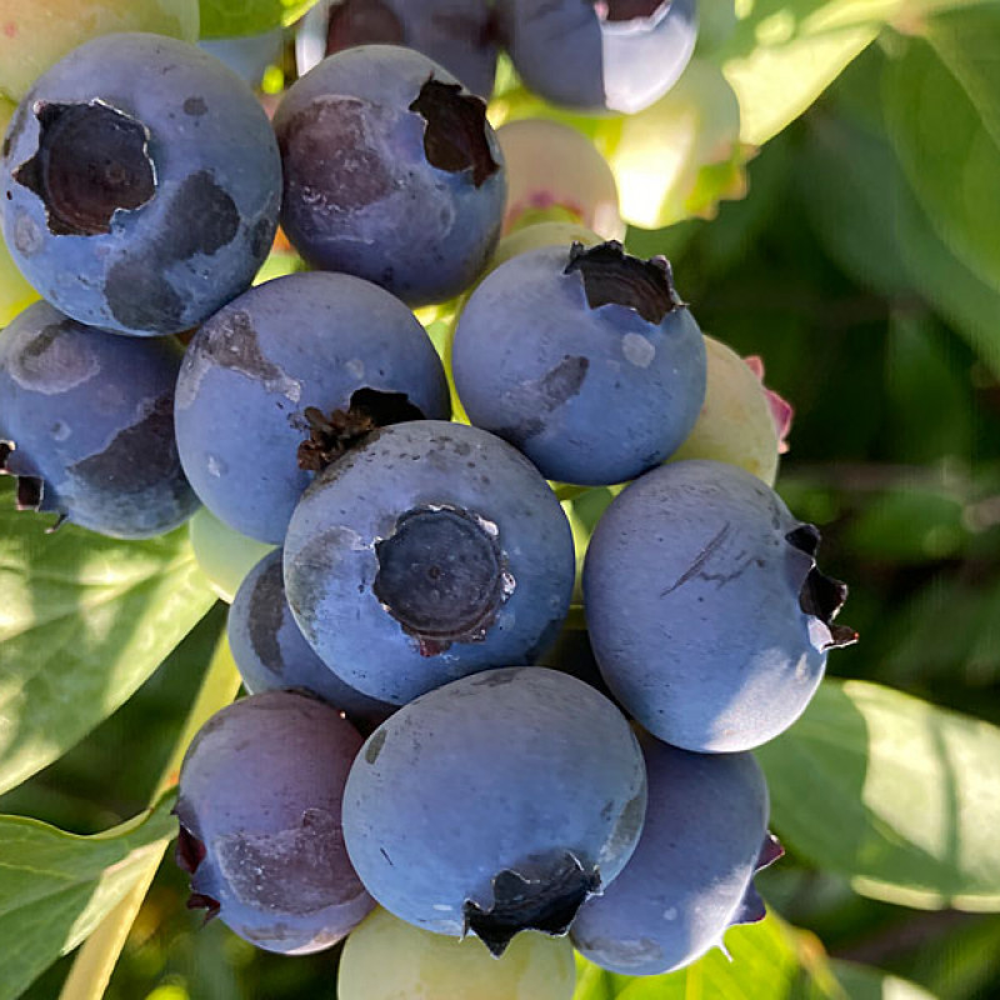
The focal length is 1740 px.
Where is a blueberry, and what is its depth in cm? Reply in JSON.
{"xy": [496, 804], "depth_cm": 9.2}
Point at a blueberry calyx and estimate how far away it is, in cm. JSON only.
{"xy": [443, 576], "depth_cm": 9.6}
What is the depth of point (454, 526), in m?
0.095
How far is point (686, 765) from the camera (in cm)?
10.8
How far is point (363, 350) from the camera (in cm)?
10.2
